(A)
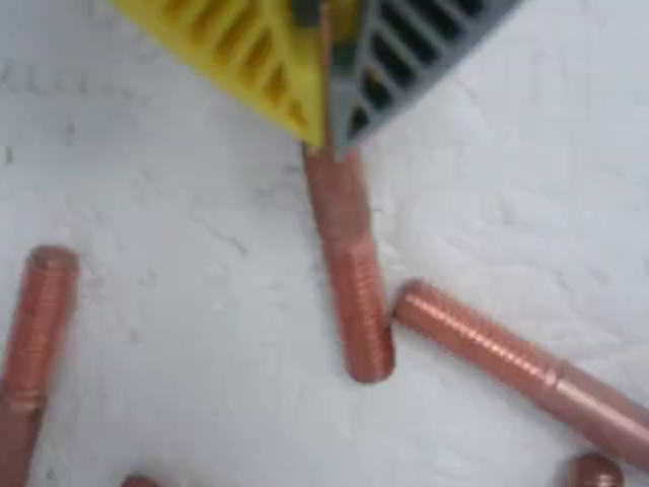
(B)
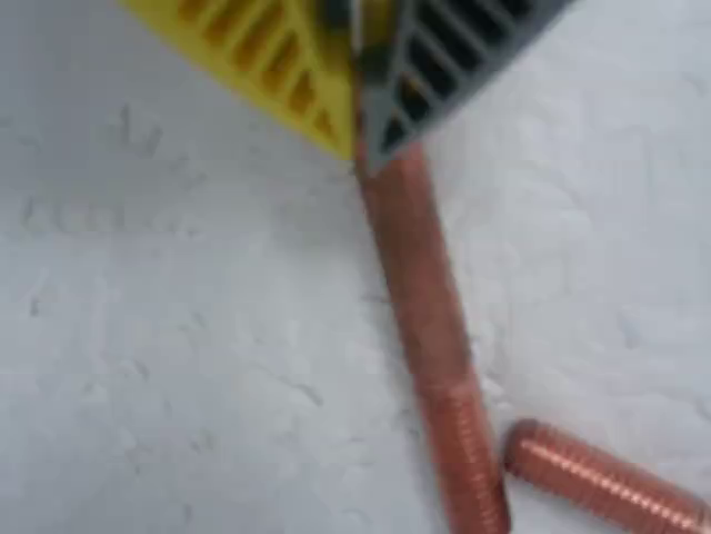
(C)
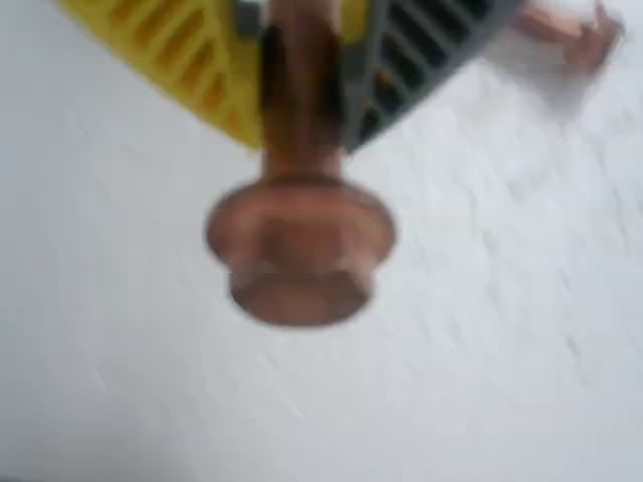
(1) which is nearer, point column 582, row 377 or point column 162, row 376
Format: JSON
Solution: {"result": "point column 582, row 377"}
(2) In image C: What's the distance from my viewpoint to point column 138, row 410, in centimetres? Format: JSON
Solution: {"result_cm": 30.3}
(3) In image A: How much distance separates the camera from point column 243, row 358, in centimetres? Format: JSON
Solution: {"result_cm": 12.4}
